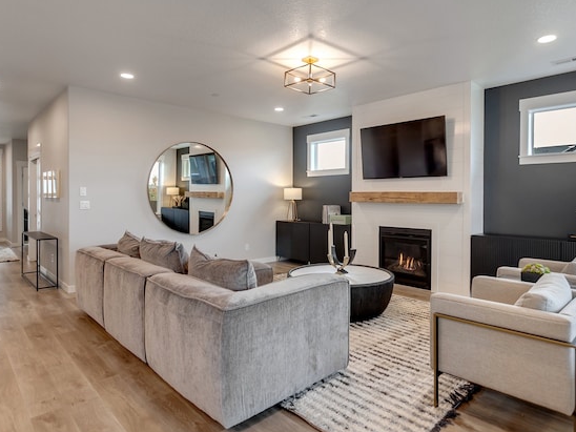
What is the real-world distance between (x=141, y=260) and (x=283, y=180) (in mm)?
4383

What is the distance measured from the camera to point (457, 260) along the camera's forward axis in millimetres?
4629

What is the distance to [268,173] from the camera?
23.1 feet

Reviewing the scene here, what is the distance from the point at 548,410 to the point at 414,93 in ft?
12.9

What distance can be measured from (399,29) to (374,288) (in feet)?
7.60

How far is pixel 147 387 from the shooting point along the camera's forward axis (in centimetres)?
253

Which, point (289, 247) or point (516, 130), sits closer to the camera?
point (516, 130)

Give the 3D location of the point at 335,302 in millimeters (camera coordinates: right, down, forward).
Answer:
(320, 571, 2490)

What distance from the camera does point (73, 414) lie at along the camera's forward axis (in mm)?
2237

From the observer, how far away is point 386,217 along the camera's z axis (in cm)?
537

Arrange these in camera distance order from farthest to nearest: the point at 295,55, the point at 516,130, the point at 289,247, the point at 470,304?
the point at 289,247 → the point at 516,130 → the point at 295,55 → the point at 470,304

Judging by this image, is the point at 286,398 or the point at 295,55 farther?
the point at 295,55

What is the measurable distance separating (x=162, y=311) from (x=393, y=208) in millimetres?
3760

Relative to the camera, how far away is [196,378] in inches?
82.5

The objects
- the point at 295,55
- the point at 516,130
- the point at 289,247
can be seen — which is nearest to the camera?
the point at 295,55

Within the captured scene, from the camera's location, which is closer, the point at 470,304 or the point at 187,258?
the point at 470,304

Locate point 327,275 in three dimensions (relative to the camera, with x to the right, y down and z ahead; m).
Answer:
(0.27, 0.40, 2.52)

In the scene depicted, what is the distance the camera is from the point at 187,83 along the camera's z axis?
462cm

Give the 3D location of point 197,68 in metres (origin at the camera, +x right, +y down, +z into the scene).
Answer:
(-0.99, -1.60, 4.09)

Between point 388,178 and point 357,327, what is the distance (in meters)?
2.48

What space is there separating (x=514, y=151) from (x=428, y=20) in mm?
2444

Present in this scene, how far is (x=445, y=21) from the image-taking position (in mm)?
2903

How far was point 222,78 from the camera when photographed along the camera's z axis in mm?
4406
